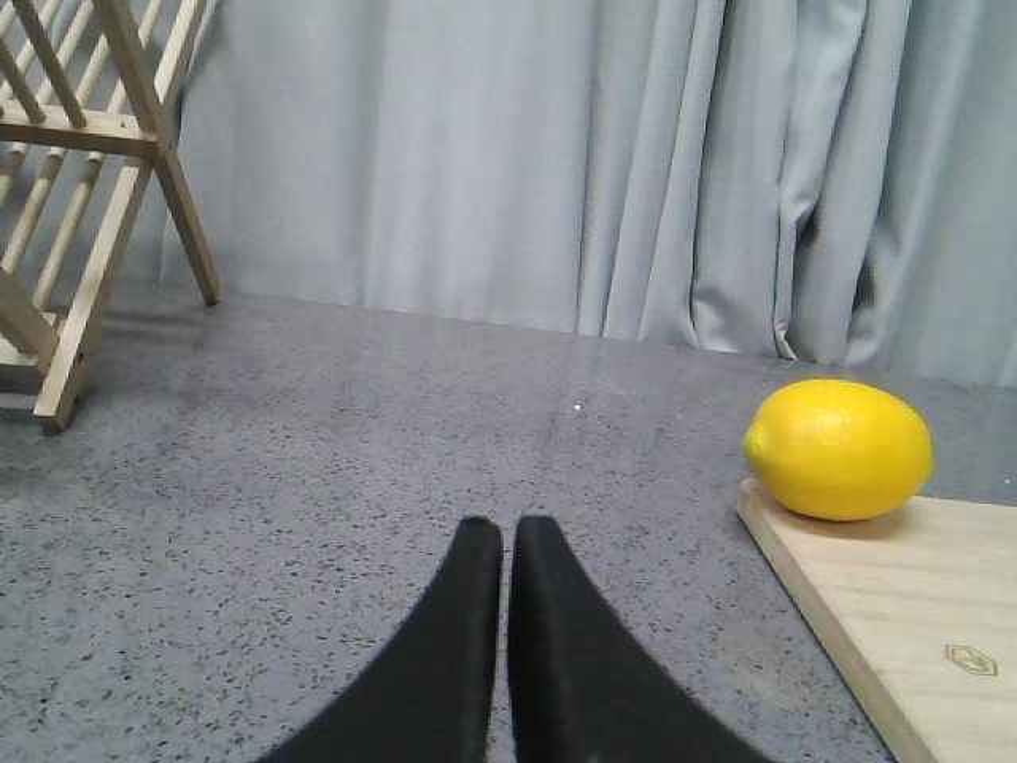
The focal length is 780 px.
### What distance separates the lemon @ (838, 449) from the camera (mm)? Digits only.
343

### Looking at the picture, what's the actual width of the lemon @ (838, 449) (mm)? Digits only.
83

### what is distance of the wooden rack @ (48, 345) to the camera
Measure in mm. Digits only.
400

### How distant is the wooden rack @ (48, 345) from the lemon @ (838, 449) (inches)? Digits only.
15.1

